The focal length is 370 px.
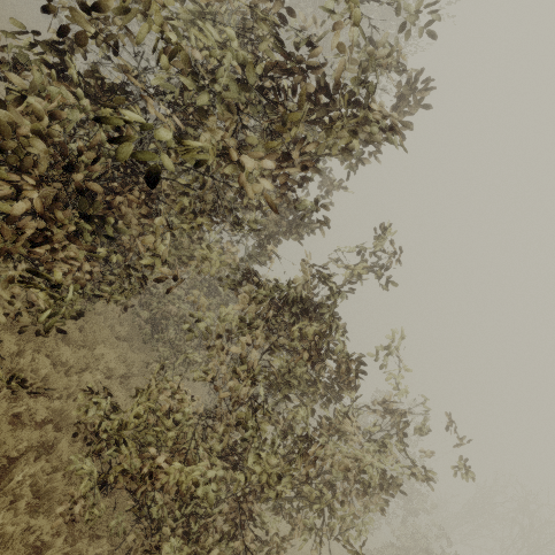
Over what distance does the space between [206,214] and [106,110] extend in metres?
1.98

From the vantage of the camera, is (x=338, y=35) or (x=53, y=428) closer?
(x=338, y=35)

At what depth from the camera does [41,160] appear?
274cm

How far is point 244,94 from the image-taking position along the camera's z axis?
129 inches

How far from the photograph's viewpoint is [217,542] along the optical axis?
452cm

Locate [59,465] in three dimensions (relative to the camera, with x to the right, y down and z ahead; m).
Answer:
(-3.55, 3.06, 5.82)

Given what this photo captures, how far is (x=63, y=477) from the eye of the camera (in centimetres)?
604

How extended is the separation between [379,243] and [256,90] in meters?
2.74

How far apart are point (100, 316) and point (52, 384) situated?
3.27 m

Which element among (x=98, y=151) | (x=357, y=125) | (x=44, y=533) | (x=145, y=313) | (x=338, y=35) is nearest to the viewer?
(x=338, y=35)

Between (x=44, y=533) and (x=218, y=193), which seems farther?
(x=44, y=533)

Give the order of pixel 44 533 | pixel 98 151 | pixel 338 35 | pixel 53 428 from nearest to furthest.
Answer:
pixel 338 35 → pixel 98 151 → pixel 44 533 → pixel 53 428

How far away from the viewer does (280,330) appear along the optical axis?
4.82 metres

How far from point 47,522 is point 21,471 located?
865 millimetres

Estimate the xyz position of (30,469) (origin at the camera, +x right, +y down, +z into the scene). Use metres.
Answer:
(-3.56, 2.76, 5.15)

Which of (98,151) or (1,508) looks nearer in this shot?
(98,151)

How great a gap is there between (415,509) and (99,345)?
17.8 metres

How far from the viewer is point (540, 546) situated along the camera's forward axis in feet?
62.3

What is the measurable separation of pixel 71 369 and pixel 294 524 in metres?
5.20

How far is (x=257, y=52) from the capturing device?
4.37 meters

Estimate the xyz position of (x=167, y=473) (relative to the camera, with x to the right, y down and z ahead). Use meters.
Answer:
(-1.13, 2.00, 3.67)

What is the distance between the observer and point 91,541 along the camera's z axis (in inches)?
223

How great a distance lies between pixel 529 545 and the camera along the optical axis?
2017cm
